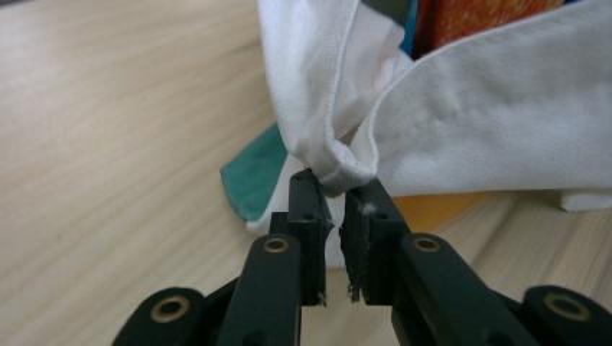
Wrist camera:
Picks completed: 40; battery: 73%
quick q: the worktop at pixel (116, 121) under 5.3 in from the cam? no
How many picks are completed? 40 picks
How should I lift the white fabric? Grip the folded edge firmly and lift slowly so that nothing tips or spills out.
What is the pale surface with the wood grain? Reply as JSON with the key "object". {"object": "tabletop"}
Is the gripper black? Yes, the gripper is black.
